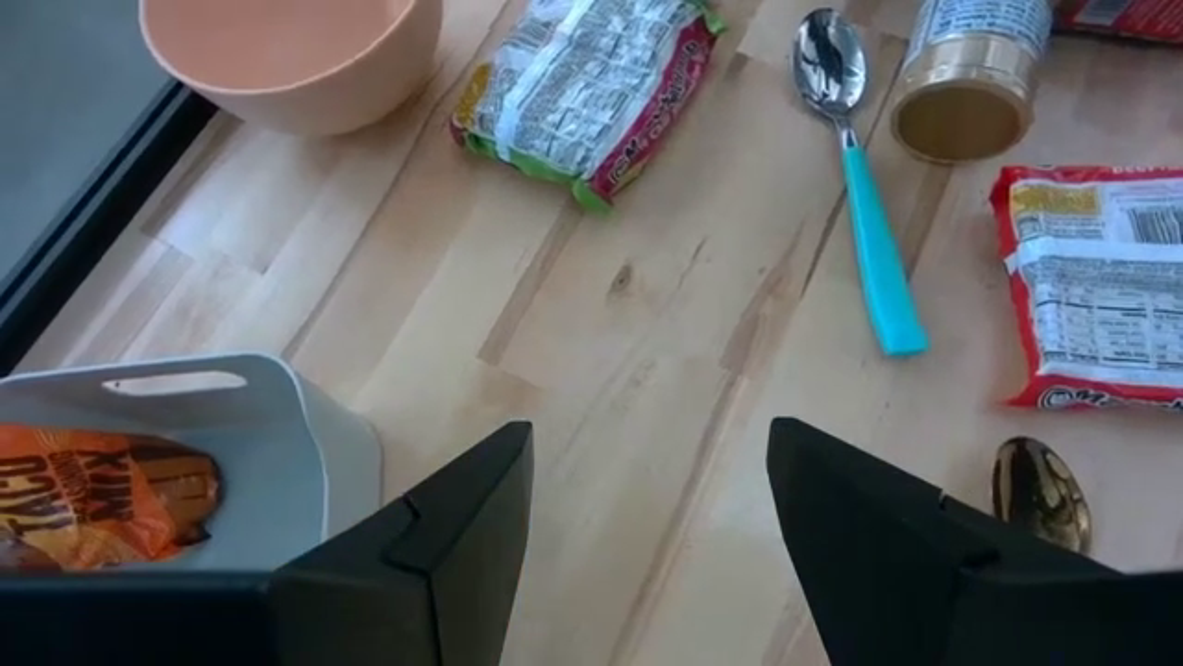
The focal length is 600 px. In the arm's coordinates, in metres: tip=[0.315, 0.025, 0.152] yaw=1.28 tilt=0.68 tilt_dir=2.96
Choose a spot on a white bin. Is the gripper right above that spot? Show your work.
White bin: pixel (292, 446)
Spot straight below the gripper: (654, 500)
Offset right in the image ≈ -0.175 m
Offset up in the image ≈ 0.026 m
Image right, in the arm's axes = (cos(yaw), sin(yaw)) = (cos(1.28), sin(1.28)) = (0.287, 0.958)
Image up, in the arm's axes = (-sin(yaw), cos(yaw)) = (-0.958, 0.287)
Move = offset right × image right + offset up × image up = -0.175 × (0.287, 0.958) + 0.026 × (-0.958, 0.287) = (-0.075, -0.160) m
Target = tip + move = (0.315, 0.025) + (-0.075, -0.160) = (0.240, -0.135) m
Distance to move = √((-0.075)² + (-0.160)²) = 0.177 m
Lined up (within 0.02 m)? 0.177 ≥ 0.02, so no
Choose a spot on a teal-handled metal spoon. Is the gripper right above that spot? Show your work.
Teal-handled metal spoon: pixel (827, 49)
Spot straight below the gripper: (654, 500)
Offset right in the image ≈ 0.098 m
Offset up in the image ≈ 0.229 m
Image right, in the arm's axes = (cos(yaw), sin(yaw)) = (cos(1.28), sin(1.28)) = (0.287, 0.958)
Image up, in the arm's axes = (-sin(yaw), cos(yaw)) = (-0.958, 0.287)
Move = offset right × image right + offset up × image up = 0.098 × (0.287, 0.958) + 0.229 × (-0.958, 0.287) = (-0.191, 0.160) m
Target = tip + move = (0.315, 0.025) + (-0.191, 0.160) = (0.124, 0.185) m
Distance to move = √((-0.191)² + 0.160²) = 0.249 m
Lined up (within 0.02 m)? 0.249 ≥ 0.02, so no
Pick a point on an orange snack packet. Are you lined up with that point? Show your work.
Orange snack packet: pixel (108, 496)
Spot straight below the gripper: (654, 500)
Offset right in the image ≈ -0.221 m
Offset up in the image ≈ -0.001 m
Image right, in the arm's axes = (cos(yaw), sin(yaw)) = (cos(1.28), sin(1.28)) = (0.287, 0.958)
Image up, in the arm's axes = (-sin(yaw), cos(yaw)) = (-0.958, 0.287)
Move = offset right × image right + offset up × image up = -0.221 × (0.287, 0.958) + (-0.001) × (-0.958, 0.287) = (-0.062, -0.212) m
Target = tip + move = (0.315, 0.025) + (-0.062, -0.212) = (0.253, -0.187) m
Distance to move = √((-0.062)² + (-0.212)²) = 0.221 m
Lined up (within 0.02 m)? 0.221 ≥ 0.02, so no
